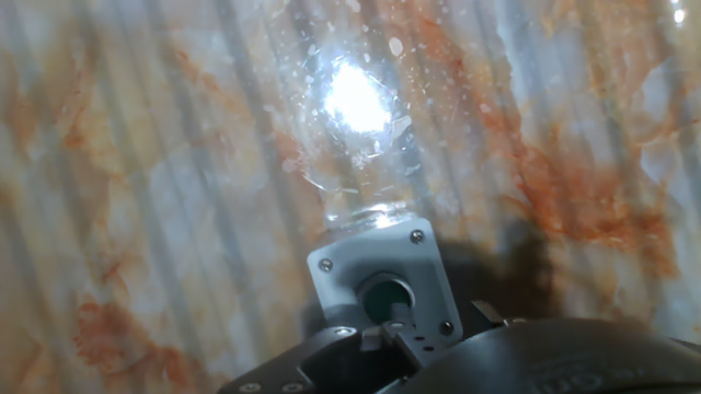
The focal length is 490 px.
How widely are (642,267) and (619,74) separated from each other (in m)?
0.132

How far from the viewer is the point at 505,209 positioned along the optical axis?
1.113 ft

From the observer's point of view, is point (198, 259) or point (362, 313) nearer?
point (362, 313)

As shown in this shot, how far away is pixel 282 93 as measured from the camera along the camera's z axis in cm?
33.1

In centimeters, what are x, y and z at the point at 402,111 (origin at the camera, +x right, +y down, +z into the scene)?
(3.0, -5.9, 33.2)

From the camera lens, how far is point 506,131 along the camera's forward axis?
33.4 centimetres

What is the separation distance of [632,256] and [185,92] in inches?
12.72

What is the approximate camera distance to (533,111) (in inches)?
13.12

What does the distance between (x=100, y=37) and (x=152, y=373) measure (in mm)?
229

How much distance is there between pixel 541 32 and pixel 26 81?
340 millimetres

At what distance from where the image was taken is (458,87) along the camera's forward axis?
0.331m

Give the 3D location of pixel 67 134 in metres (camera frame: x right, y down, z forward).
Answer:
(-0.192, -0.043, 0.330)

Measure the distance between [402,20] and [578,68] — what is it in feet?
0.399

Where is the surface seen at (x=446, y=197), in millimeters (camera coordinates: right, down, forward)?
(61, -1, 338)

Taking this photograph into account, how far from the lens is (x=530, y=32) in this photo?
1.080 ft

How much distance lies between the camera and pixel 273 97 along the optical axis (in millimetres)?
331

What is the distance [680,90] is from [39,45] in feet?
1.396

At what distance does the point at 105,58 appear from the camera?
0.327m

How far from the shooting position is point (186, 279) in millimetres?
340

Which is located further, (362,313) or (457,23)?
(457,23)

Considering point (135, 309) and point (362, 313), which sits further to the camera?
point (135, 309)
